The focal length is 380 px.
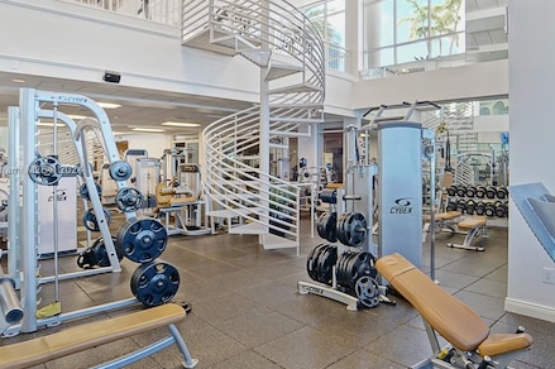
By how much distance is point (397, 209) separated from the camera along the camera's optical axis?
393cm

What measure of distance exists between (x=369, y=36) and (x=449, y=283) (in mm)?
8950

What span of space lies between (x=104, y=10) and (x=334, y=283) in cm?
545

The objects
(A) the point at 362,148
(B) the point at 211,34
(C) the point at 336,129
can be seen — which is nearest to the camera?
(A) the point at 362,148

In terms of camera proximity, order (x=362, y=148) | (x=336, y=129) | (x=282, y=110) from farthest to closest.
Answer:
1. (x=336, y=129)
2. (x=282, y=110)
3. (x=362, y=148)

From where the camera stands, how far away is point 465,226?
5944 mm

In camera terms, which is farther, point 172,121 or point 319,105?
point 172,121

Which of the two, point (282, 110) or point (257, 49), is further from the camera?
point (282, 110)

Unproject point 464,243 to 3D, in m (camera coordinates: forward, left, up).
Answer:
(6.13, -3.21, -1.00)

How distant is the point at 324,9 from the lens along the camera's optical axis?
40.2ft

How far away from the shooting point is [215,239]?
745 cm

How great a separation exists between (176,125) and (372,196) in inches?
395

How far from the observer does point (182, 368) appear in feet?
9.08

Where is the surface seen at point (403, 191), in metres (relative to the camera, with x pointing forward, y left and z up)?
(3.94, -1.38, -0.07)

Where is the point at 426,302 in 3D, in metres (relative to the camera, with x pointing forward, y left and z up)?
(2.21, -0.90, -0.71)

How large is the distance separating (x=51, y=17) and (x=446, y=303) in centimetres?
641

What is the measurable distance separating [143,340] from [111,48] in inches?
190

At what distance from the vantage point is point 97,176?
14.0 m

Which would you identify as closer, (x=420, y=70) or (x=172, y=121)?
(x=420, y=70)

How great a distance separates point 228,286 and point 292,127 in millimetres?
4188

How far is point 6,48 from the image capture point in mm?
5546

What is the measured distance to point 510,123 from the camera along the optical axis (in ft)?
10.9

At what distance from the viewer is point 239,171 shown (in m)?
6.55
